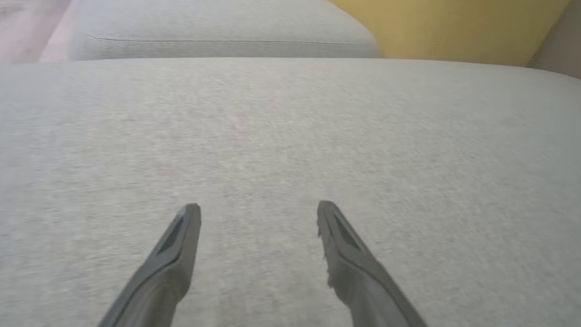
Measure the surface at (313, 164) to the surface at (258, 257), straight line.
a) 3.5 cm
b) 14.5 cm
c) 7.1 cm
c)

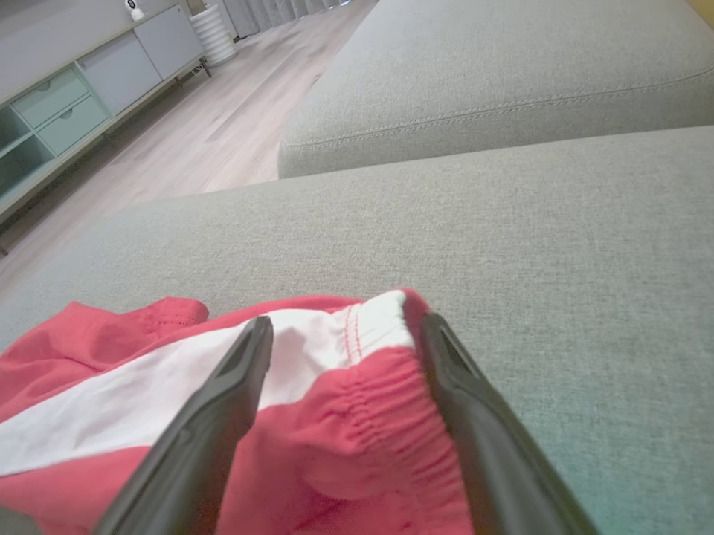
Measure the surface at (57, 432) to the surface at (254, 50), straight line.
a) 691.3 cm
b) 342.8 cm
b)

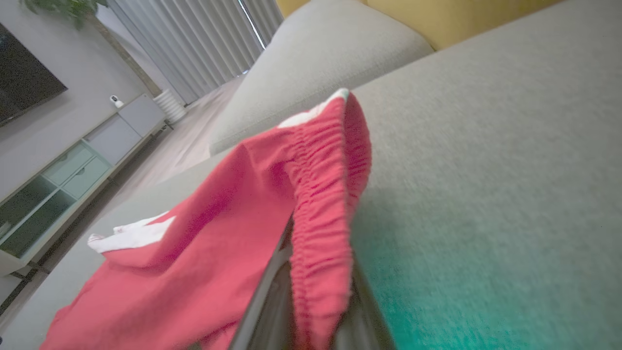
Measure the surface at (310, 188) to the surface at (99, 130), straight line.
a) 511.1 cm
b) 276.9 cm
b)

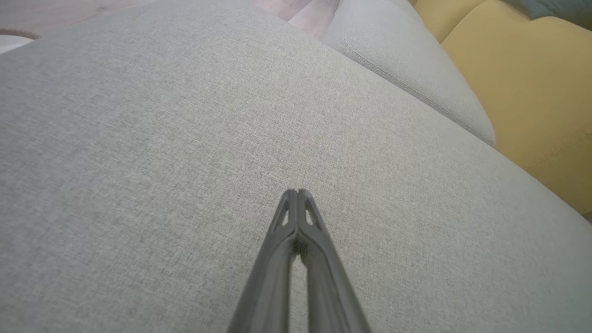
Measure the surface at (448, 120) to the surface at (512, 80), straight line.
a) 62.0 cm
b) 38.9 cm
a)

